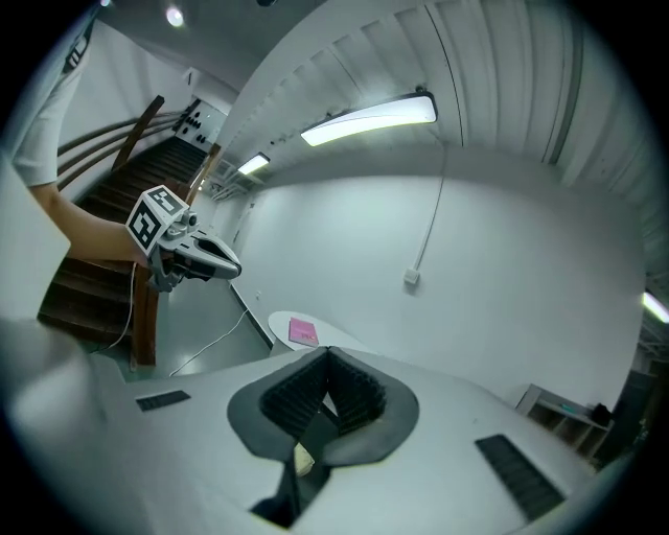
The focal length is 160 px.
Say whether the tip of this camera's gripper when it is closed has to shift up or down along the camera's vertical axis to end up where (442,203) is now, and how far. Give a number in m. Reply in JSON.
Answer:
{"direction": "up", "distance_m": 0.501}

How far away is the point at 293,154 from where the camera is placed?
2162 millimetres

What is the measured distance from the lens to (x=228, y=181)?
374.3 cm

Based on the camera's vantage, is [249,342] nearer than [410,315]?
No

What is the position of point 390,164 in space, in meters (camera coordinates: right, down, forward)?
(0.541, -0.968, 1.302)

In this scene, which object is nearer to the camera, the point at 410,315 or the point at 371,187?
the point at 410,315

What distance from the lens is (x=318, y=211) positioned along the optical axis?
173.9 cm

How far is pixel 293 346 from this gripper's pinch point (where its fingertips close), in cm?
69.5

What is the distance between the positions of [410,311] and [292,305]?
44.76 inches

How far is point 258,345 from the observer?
5.209 ft

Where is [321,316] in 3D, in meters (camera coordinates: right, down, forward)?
(-0.104, 0.430, 1.328)

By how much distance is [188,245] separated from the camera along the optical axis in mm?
204

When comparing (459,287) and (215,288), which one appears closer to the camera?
(459,287)

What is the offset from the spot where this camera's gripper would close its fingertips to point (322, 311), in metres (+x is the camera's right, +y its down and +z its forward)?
(-0.088, 0.341, 1.226)

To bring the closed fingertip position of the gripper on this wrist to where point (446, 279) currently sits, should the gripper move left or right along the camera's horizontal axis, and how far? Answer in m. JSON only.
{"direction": "right", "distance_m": 0.694}

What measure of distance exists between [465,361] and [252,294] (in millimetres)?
2480

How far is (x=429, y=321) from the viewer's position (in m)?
0.84

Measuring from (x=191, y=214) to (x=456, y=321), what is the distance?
3.822 feet

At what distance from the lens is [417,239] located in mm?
1007

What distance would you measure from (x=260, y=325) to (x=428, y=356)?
72.20 inches

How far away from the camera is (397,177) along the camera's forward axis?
1.22 m

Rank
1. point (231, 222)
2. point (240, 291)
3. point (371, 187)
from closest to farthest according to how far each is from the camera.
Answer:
point (371, 187)
point (240, 291)
point (231, 222)

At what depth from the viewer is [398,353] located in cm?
88.8

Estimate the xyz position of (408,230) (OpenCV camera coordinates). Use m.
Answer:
(0.539, -0.260, 1.063)

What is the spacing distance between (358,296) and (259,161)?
2.41 metres

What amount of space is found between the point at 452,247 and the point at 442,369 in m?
0.74

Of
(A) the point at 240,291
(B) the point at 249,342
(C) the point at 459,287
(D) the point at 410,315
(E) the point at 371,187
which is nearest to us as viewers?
(C) the point at 459,287
